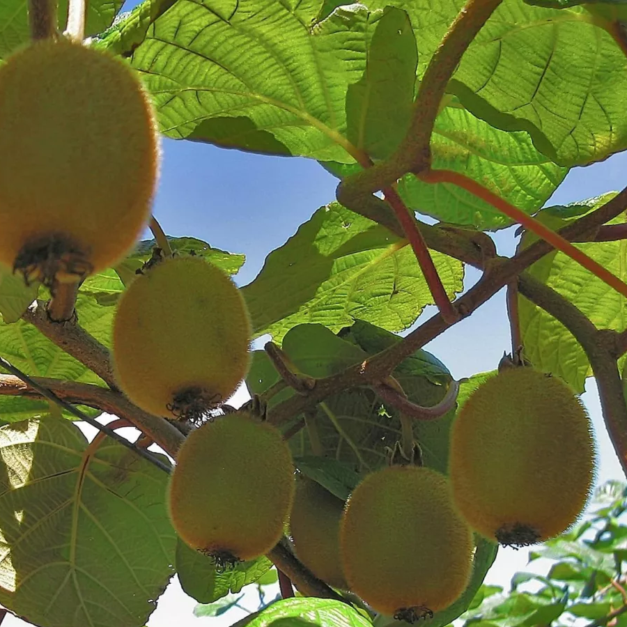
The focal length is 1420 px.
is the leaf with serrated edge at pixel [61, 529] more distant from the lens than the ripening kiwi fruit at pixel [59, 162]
yes
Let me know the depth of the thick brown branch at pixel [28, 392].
59.1 cm
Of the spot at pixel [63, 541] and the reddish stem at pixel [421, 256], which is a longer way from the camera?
the spot at pixel [63, 541]
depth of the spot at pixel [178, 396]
45.1 cm
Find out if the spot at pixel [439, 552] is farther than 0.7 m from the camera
no
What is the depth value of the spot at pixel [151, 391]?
45.4 cm
